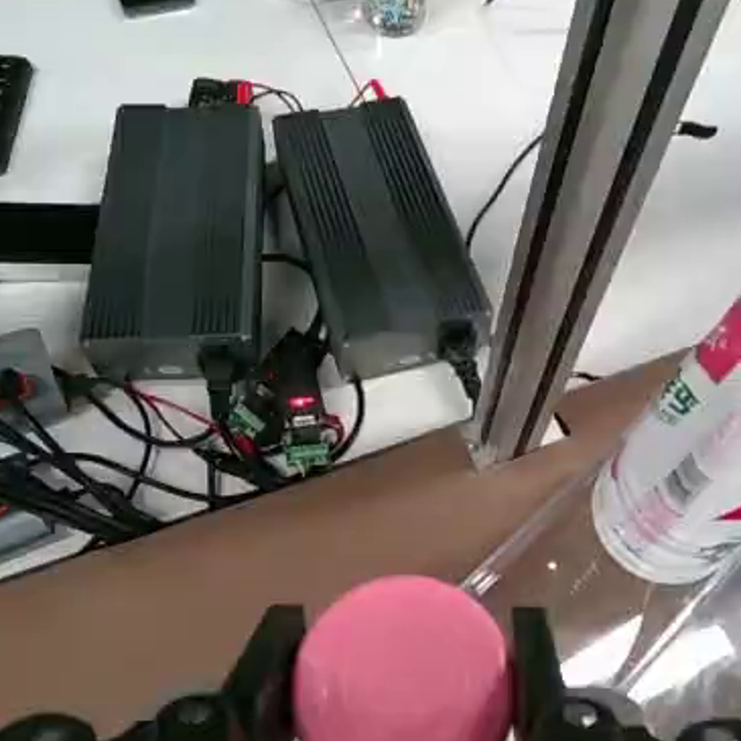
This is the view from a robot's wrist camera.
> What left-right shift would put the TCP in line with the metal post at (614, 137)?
Right 6.8 centimeters
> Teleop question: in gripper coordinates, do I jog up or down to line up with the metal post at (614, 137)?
Up
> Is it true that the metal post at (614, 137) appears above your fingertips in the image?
Yes
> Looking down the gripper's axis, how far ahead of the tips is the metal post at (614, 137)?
Roughly 16.7 centimeters
